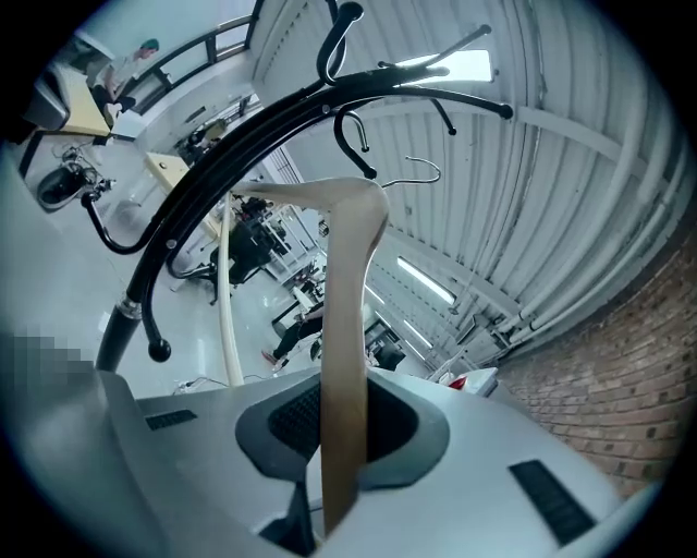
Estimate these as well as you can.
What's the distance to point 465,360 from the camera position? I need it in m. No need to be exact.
Point 465,360 is at a depth of 1.6 metres.

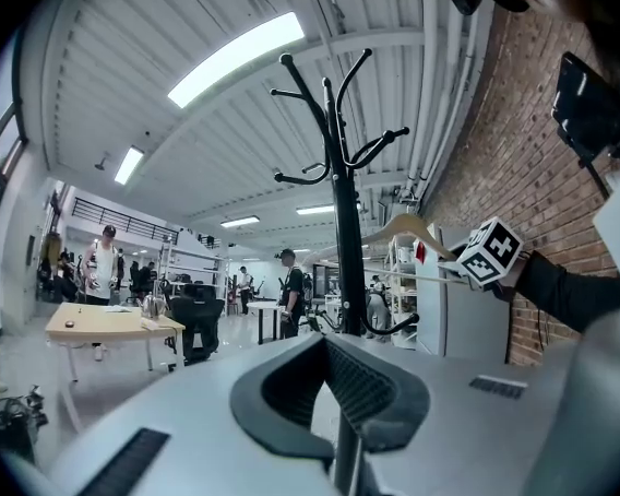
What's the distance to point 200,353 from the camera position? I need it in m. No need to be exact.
Point 200,353 is at a depth of 1.4 metres.

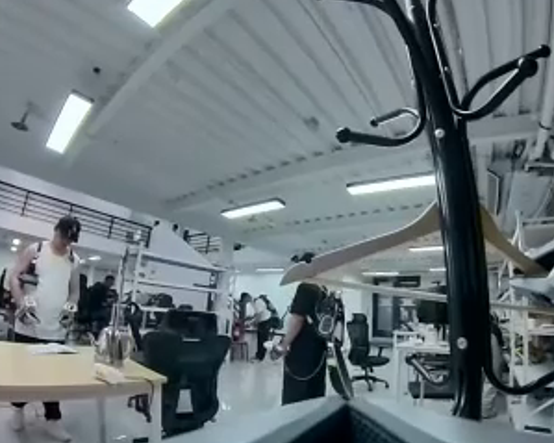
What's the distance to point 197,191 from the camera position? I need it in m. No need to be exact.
Point 197,191 is at a depth of 4.5 metres.

